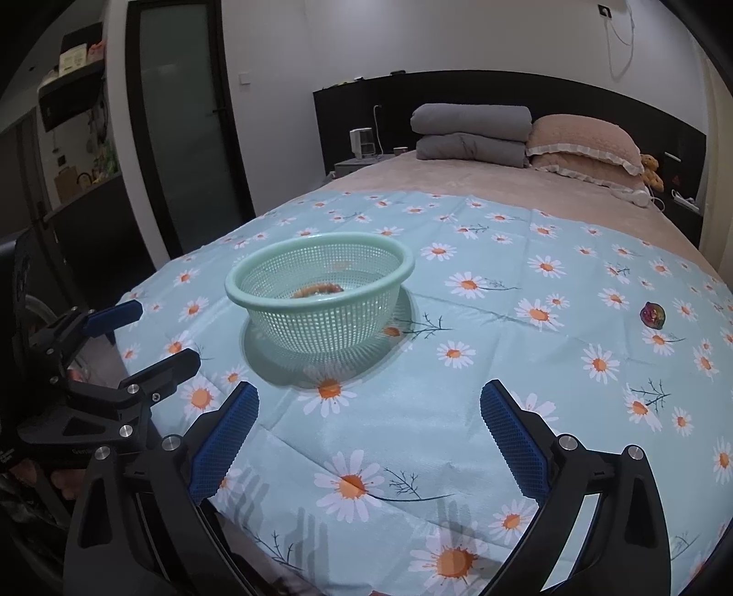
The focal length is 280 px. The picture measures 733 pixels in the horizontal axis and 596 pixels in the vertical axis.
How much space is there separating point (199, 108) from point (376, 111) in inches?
47.48

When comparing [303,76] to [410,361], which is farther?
[303,76]

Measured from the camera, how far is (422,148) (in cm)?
132.3

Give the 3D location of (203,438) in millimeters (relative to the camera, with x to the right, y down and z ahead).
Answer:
(-49, 41, 69)

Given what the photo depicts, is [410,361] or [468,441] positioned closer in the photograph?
[468,441]

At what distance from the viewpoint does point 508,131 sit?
41.38 inches

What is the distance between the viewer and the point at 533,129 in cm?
102.8

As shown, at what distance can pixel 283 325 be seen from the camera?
0.24 m

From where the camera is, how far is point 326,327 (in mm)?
240

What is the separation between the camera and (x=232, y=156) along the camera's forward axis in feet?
4.93

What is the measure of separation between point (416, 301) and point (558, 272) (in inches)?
9.53

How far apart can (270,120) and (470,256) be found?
196.1 centimetres

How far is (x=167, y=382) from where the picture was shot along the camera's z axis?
11.6 cm

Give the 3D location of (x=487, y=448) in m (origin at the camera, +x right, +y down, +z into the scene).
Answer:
(0.096, 0.113, 0.188)

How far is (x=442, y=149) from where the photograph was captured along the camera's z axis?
126.2 centimetres

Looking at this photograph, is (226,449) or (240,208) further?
(240,208)

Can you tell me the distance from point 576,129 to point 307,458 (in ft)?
5.29

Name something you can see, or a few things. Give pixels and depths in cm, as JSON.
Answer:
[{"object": "dark door", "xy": [183, 138], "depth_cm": 119.1}]
